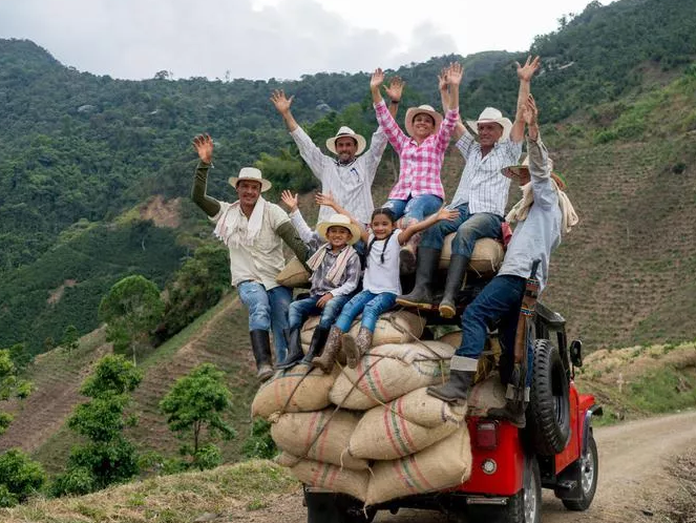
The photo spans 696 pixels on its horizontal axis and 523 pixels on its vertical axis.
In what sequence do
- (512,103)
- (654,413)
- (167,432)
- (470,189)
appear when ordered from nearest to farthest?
(470,189) → (654,413) → (167,432) → (512,103)

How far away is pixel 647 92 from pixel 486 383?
234 ft

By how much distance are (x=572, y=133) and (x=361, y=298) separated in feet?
199

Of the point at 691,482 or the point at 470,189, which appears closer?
the point at 470,189

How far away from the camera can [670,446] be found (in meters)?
12.3

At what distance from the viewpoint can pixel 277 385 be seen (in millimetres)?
5501

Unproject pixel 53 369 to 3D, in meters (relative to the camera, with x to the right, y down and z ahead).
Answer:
(-20.74, 7.56, 52.74)

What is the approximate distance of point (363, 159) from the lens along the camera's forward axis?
729 centimetres

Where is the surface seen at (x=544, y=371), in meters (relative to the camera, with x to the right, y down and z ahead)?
(1.54, 0.86, 5.97)

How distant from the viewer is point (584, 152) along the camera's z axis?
5336 cm

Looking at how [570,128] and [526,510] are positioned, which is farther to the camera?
[570,128]

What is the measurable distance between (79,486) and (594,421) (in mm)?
11412

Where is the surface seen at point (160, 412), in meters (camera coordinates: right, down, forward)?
(-9.16, 7.34, 36.66)

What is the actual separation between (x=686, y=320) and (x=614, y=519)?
26.3 m

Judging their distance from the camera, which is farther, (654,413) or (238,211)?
(654,413)

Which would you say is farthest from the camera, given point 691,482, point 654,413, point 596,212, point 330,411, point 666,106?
point 666,106

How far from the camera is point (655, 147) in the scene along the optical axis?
5027 centimetres

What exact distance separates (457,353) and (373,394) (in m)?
0.67

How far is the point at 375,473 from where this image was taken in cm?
523

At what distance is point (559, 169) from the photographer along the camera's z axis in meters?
52.2

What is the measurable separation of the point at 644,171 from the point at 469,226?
150 feet

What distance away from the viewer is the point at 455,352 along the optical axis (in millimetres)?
5431

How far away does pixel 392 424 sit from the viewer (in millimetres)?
4989
